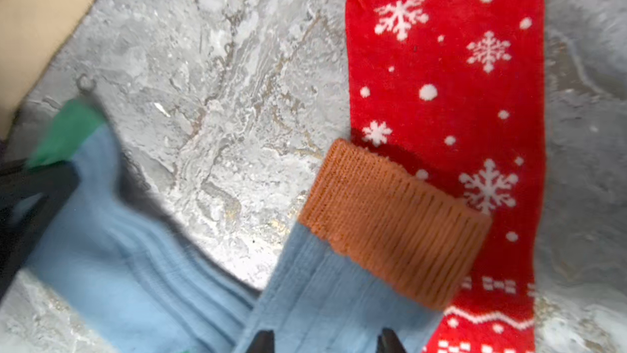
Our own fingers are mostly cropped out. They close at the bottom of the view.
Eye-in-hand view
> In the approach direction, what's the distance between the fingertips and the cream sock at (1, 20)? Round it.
0.16m
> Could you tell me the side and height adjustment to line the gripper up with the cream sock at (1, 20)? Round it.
0.20m left and 0.07m up
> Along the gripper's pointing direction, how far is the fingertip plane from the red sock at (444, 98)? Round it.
0.08m
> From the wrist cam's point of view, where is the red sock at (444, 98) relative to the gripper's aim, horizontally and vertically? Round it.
0.05m right and 0.04m up
